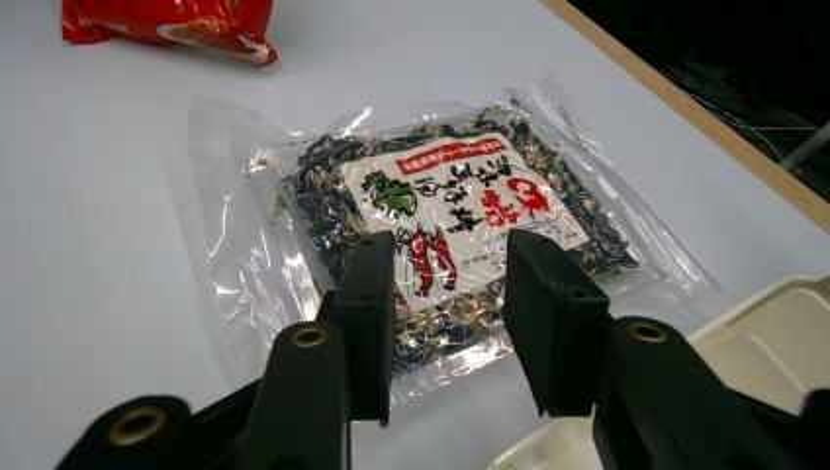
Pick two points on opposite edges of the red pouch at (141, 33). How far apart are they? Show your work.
Real size ≈ 13.9 cm
Edge pixels: (63, 33), (263, 33)
Size in the image = 263 - 63 = 200 px
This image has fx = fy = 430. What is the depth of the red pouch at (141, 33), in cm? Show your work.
Distance from the camera = focal length · real size / size in the image = 430 · 13.9 / 200 = 29.9 cm
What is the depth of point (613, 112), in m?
0.356
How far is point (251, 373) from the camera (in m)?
0.191
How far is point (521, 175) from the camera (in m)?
0.271
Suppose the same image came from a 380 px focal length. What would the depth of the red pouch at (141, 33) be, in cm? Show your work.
Distance from the camera = focal length · real size / size in the image = 380 · 13.9 / 200 = 26.4 cm
